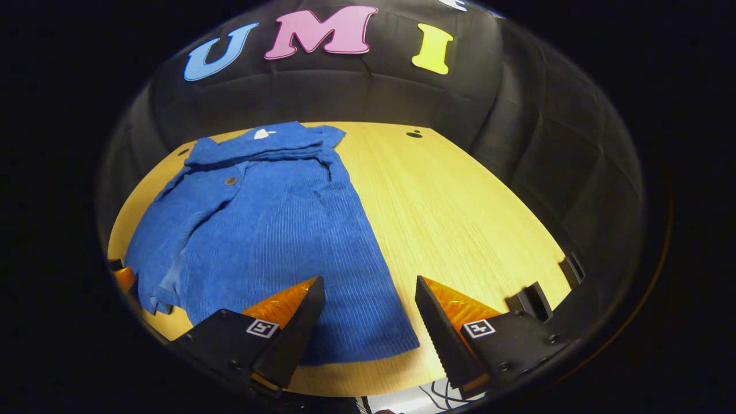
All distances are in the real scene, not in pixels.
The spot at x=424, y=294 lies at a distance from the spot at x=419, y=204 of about 0.17 m.
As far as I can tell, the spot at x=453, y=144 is 0.54 m from the camera.
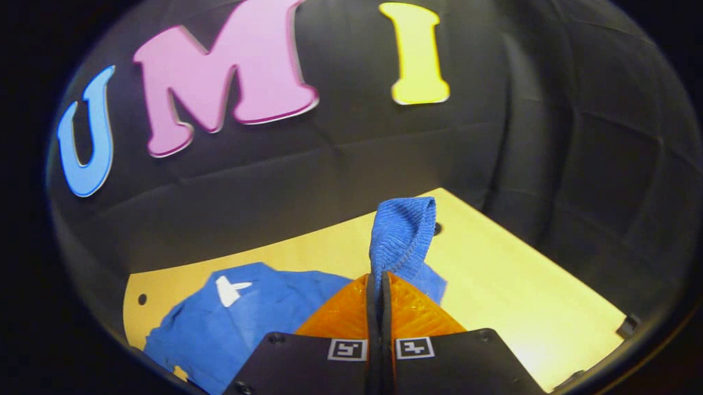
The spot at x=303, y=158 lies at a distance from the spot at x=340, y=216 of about 0.20 m.
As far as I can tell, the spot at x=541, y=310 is 0.22 m from the camera.
